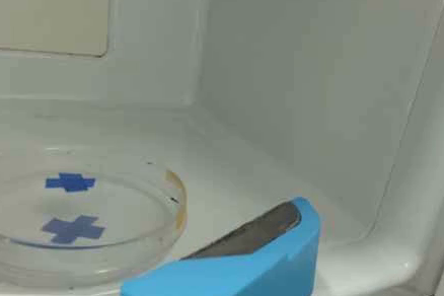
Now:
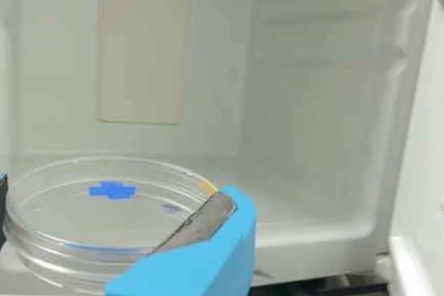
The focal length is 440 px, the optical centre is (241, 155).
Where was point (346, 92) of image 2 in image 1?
[384, 26]
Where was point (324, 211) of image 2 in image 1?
[330, 223]
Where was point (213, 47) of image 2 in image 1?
out of view
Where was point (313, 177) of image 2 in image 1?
[310, 161]
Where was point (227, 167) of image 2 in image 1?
[176, 128]
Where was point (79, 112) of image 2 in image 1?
out of view
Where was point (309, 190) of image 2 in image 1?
[302, 179]
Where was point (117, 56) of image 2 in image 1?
out of view
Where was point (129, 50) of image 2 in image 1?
out of view
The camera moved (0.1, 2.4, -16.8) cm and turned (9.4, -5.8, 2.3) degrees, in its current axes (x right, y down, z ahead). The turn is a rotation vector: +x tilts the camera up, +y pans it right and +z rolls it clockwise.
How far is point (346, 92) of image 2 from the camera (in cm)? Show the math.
In image 1: (384, 26)
Lens distortion: small
Without the rotation = (384, 26) rotated by (-9.4, 5.8, -2.3) degrees = (425, 92)
Disparity in x = 425 - 346 = 79 px
Pixels from centre = 425 - 241 = 184 px
Depth = (focal length * move right - pixels from centre * move ahead) / disparity = (440 * 0.1 - 184 * (-16.8)) / 79 = (44 - (-3091.2)) / 79 = 3135.2 / 79 = 39.7 cm
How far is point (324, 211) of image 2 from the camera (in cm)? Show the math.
In image 1: (330, 223)
Lens distortion: small
Without the rotation = (330, 223) rotated by (-9.4, 5.8, -2.3) degrees = (387, 298)
Disparity in y = 298 - 211 = 87 px
Pixels from centre = 298 - 155 = 143 px
Depth = (focal length * move down - pixels from centre * move ahead) / disparity = (440 * 2.4 - 143 * (-16.8)) / 87 = (1056 - (-2402.4)) / 87 = 3458.4 / 87 = 39.8 cm
